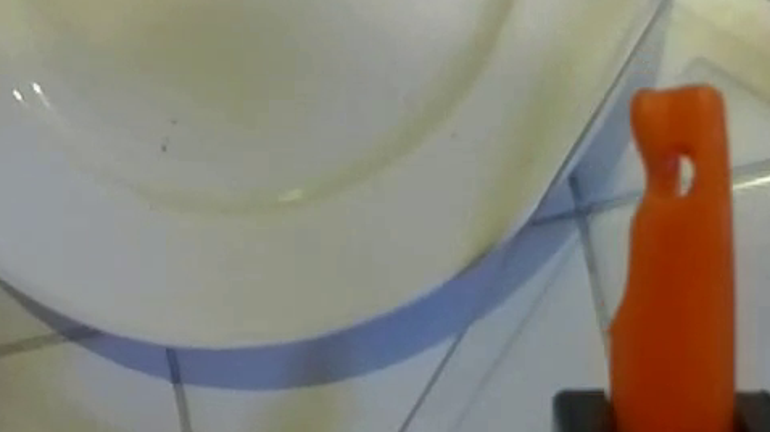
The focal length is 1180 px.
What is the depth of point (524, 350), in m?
0.29
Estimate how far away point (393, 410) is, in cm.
29.8
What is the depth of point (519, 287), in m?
0.29
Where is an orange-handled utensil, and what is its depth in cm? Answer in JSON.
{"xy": [680, 273], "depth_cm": 15.9}
